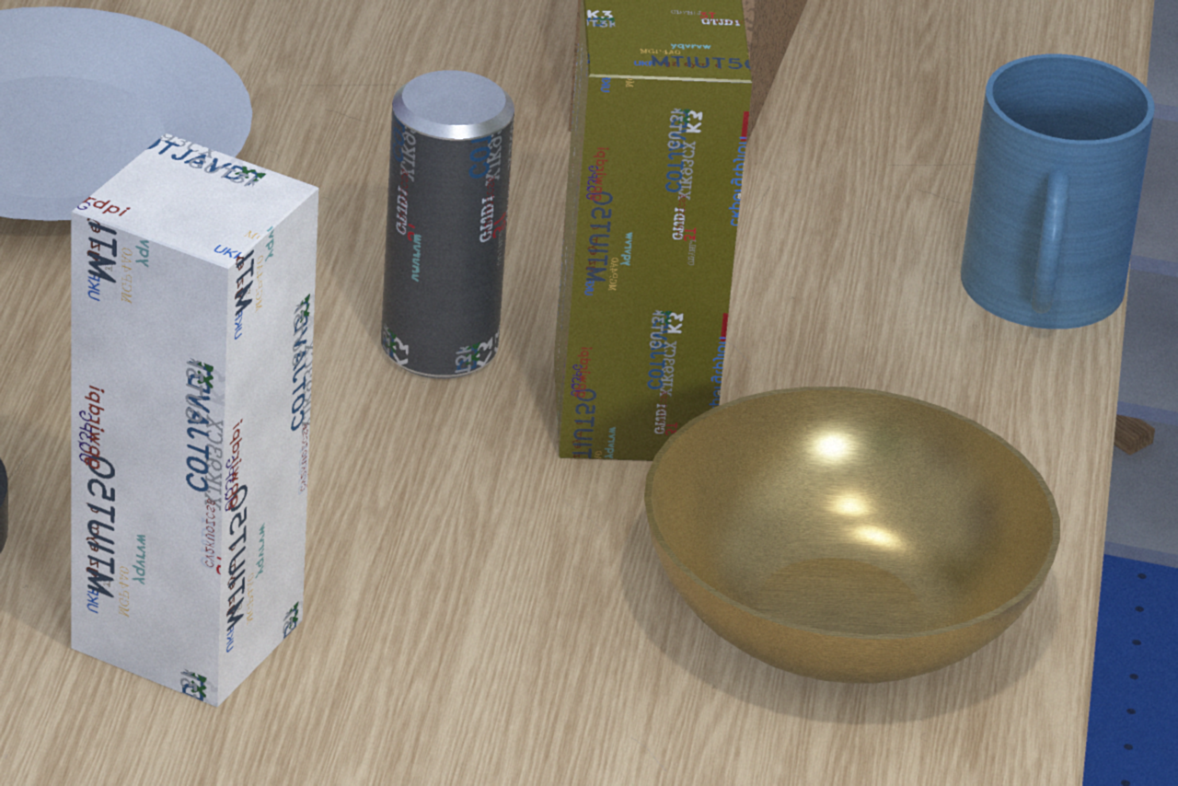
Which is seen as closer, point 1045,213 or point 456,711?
point 456,711

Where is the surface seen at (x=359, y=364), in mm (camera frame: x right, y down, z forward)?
(-103, -13, 2037)

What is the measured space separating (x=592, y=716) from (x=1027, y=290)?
0.358m

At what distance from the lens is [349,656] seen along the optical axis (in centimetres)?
186.8

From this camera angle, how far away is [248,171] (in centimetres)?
176.4

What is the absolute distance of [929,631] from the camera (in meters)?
1.815

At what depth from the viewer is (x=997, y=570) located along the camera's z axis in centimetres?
190.9

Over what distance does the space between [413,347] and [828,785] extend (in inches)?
12.50

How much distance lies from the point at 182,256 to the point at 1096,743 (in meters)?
1.686

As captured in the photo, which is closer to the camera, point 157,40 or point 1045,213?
point 1045,213

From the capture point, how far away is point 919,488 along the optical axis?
194.7cm

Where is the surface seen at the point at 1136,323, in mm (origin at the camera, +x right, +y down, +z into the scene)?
(419, -53, 3481)

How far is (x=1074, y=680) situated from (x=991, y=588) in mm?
53

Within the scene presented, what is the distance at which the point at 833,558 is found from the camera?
1.937 m

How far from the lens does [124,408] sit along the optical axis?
1.774 m

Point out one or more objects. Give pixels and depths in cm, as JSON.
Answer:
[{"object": "box", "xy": [190, 415], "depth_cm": 175.9}, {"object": "bowl", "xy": [849, 530], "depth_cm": 194.7}]

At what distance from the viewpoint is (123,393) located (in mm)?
1770
